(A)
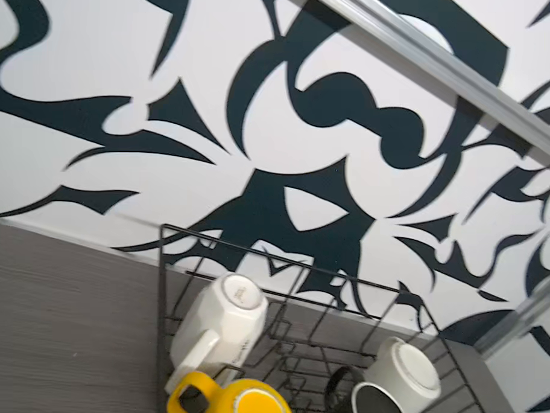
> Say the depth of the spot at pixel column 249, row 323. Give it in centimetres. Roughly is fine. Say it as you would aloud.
Forty centimetres.
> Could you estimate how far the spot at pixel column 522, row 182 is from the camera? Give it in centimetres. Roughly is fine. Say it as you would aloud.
Sixty-nine centimetres.
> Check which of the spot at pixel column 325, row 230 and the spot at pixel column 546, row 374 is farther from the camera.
The spot at pixel column 546, row 374.
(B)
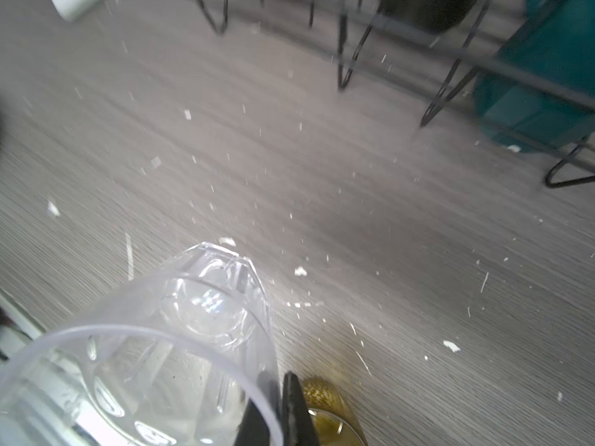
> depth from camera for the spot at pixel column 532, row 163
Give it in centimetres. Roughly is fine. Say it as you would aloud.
Twenty-five centimetres.
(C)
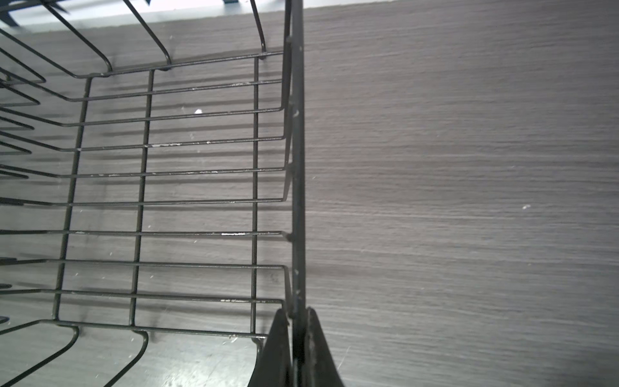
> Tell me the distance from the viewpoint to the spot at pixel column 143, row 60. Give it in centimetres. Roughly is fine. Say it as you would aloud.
Twenty-five centimetres.
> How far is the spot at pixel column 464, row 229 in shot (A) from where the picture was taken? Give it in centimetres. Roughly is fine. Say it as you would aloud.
Seventy-three centimetres.
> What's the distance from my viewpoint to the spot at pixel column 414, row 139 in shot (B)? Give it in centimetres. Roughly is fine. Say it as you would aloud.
Twenty-six centimetres.
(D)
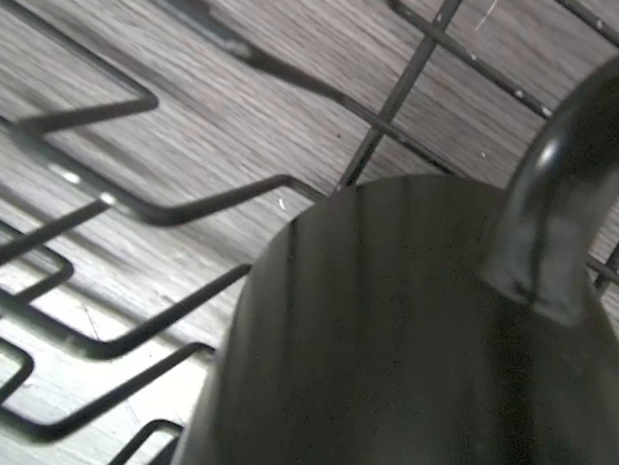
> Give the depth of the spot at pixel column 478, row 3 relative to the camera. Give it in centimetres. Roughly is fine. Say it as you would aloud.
Fourteen centimetres.
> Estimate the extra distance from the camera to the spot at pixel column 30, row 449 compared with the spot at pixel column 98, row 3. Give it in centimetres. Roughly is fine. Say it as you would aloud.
Five centimetres.
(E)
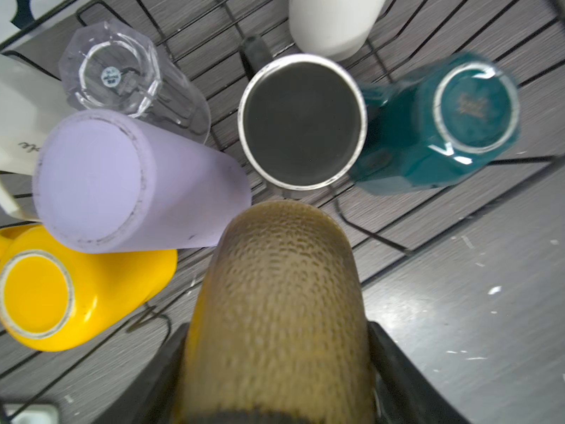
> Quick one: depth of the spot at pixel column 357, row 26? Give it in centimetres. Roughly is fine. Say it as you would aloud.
Nineteen centimetres.
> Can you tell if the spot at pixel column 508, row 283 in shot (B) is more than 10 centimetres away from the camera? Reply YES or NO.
YES.
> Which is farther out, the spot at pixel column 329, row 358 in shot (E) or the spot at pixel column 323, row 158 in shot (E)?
The spot at pixel column 323, row 158 in shot (E).
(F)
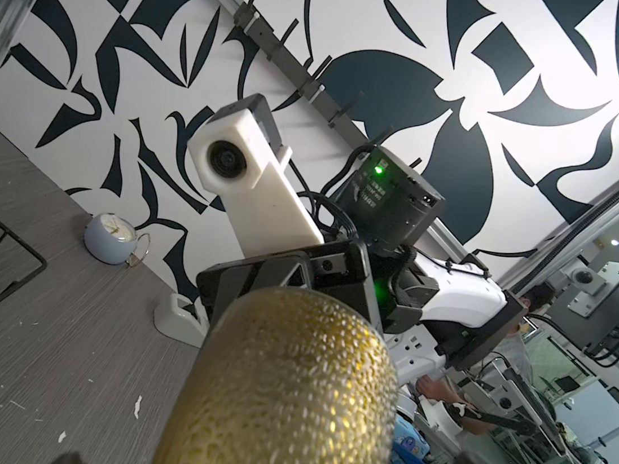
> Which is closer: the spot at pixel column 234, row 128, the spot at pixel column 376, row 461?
The spot at pixel column 376, row 461.
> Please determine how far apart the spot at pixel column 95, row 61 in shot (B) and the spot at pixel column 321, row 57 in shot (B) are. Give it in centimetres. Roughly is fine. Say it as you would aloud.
Twenty-six centimetres.
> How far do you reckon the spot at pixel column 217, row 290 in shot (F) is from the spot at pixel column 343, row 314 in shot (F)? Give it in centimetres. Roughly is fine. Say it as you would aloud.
Eleven centimetres.
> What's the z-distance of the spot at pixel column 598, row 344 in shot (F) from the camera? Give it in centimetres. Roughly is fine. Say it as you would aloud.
Sixty-six centimetres.
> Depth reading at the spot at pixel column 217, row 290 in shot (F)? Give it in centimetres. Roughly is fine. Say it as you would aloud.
Twenty-one centimetres.
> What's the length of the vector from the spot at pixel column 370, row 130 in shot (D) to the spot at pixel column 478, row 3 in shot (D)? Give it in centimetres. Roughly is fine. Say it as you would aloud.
Five centimetres.
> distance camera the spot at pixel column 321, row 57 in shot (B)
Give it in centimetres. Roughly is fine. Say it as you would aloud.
Twenty-eight centimetres.
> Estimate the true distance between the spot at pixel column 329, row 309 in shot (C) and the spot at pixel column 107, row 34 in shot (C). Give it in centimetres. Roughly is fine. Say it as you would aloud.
Thirty-eight centimetres.
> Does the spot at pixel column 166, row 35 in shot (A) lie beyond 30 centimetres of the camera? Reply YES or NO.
YES.
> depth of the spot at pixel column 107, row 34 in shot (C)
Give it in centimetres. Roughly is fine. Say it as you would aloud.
Twenty-six centimetres.
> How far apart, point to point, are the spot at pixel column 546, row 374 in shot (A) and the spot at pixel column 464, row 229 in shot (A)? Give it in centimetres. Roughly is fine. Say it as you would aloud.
Thirty-nine centimetres.
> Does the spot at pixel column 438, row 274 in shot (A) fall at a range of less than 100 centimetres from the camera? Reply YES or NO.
YES.
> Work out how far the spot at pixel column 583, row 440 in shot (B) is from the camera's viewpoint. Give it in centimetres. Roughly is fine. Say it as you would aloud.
Twenty-two centimetres.
